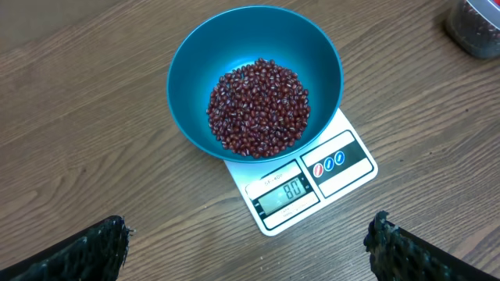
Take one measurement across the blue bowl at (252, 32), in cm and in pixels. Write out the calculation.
Real size ≈ 16.4 cm
Opposite edges: (167, 84), (342, 84)
Size in pixels = 342 - 167 = 175 px
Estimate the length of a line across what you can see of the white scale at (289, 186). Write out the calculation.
Real size ≈ 15.2 cm
Opposite edges: (244, 201), (360, 139)
Size in pixels = sqrt((360 - 244)^2 + (201 - 139)^2) = 132 px
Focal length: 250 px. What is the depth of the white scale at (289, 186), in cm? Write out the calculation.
Distance = focal length * real size / size in pixels = 250 * 15.2 / 132 = 28.8 cm
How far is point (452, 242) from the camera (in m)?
0.27
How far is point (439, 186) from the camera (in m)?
0.29
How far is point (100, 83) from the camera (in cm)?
37.8
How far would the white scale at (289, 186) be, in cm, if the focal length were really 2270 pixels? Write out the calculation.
Distance = focal length * real size / size in pixels = 2270 * 15.2 / 132 = 261.4 cm
